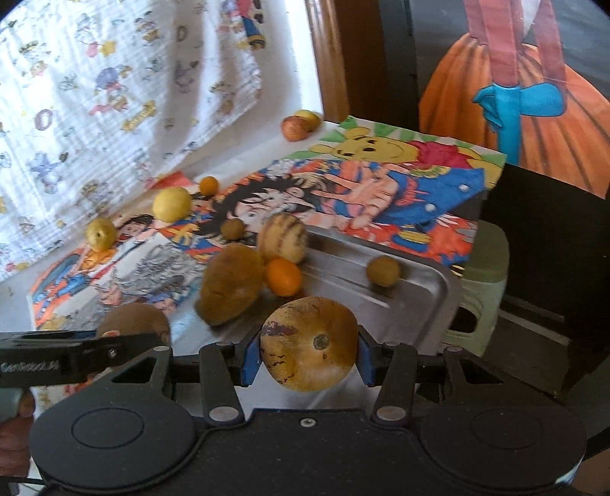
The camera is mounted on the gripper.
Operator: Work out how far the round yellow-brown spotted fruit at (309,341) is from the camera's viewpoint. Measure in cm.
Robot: 11.1 cm.
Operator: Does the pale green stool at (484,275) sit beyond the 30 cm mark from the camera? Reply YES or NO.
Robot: YES
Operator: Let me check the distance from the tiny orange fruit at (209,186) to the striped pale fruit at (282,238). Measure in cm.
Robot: Looks like 24.5 cm.
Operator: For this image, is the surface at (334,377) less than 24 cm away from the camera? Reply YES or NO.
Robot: YES
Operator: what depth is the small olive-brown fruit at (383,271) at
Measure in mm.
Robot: 221 mm from the camera.
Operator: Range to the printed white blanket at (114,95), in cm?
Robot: It's 31.0 cm away.
